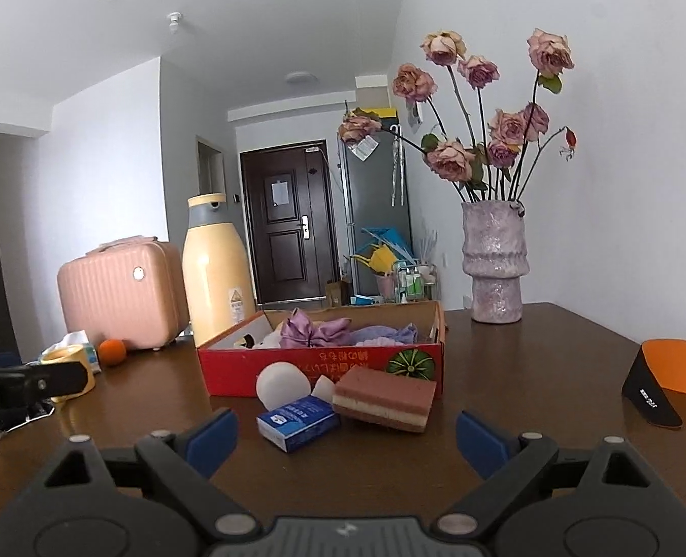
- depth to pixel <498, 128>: 548 millimeters.
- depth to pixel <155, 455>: 71 millimeters.
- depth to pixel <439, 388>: 413 millimeters.
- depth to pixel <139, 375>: 599 millimeters.
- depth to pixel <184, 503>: 55 millimeters.
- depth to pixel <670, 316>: 405 millimeters.
